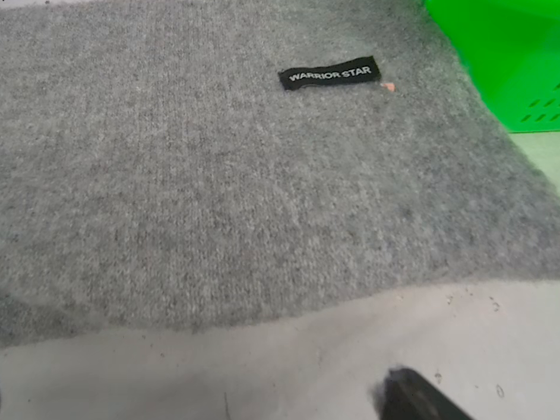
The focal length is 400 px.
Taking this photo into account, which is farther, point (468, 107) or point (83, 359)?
point (468, 107)

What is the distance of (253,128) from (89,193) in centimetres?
8.5

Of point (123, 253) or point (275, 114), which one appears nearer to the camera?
point (123, 253)

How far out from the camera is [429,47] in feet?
0.737

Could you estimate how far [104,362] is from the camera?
0.159 meters

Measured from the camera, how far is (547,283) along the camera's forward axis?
0.672 feet

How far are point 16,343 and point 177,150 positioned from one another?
10.6 cm

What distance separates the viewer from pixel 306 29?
0.806ft

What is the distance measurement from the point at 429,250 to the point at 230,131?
0.324 feet

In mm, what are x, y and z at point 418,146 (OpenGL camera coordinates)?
(57, 27, -187)

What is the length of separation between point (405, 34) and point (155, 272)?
0.602ft

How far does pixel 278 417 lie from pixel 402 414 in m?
0.068

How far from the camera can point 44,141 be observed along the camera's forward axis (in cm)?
18.7

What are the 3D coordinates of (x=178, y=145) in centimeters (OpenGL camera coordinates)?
(-5.1, 3.0, -19.1)

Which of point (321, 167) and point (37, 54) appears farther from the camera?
point (37, 54)

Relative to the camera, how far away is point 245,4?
0.863 ft

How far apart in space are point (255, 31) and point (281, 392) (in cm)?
18.9

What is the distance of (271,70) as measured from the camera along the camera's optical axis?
0.224m

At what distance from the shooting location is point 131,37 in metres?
0.242

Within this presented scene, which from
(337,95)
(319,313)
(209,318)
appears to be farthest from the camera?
(337,95)

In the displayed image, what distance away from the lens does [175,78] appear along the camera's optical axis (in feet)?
0.723

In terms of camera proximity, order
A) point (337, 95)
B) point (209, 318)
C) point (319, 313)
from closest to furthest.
point (209, 318)
point (319, 313)
point (337, 95)

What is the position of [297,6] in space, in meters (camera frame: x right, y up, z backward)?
(0.010, 0.127, -0.261)
